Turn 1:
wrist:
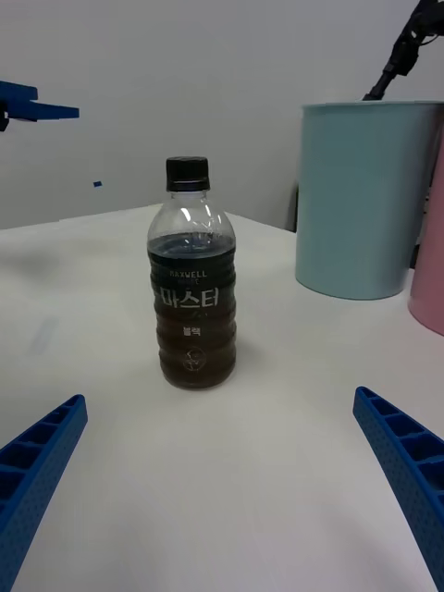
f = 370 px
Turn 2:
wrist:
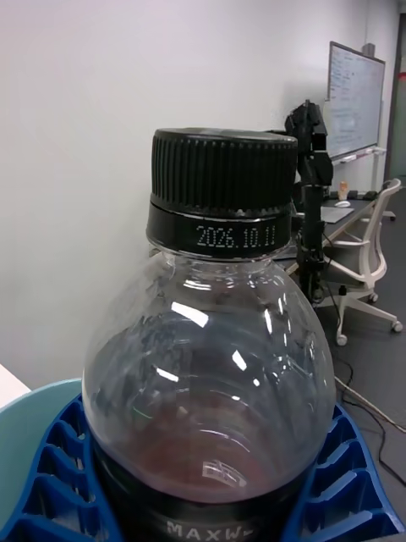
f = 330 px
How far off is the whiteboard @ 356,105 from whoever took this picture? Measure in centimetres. 324.8 centimetres.
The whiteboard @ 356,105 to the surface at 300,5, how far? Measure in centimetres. 107.1 centimetres.
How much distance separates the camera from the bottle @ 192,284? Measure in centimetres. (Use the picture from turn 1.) 26.2 centimetres.
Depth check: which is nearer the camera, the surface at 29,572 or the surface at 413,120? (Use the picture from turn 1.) The surface at 29,572.
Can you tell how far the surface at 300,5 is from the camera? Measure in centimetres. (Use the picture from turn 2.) 265.6 centimetres.
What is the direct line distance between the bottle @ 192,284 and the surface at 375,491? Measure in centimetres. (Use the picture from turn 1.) 17.7 centimetres.
